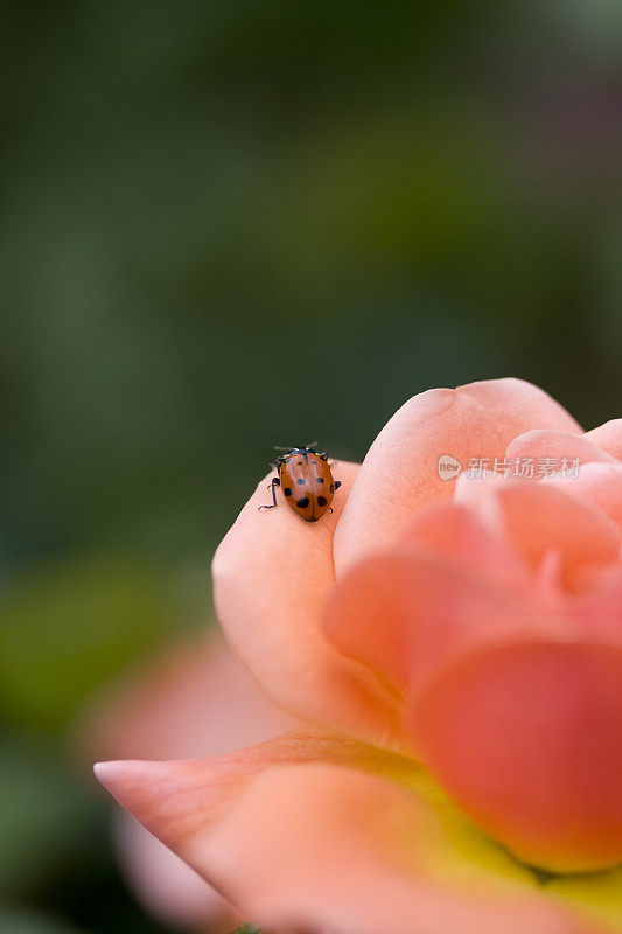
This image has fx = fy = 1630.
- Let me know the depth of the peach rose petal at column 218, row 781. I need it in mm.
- 126 millimeters, roughly.
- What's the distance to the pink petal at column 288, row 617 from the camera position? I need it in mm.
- I'd estimate 127 millimeters.
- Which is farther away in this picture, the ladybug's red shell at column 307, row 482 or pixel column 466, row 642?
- The ladybug's red shell at column 307, row 482 is the farther one.
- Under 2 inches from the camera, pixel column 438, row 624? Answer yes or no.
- no
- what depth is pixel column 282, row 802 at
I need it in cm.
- Around 12.0 centimeters.
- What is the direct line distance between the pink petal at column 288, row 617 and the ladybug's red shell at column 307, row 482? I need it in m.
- I'd say 0.017 meters.
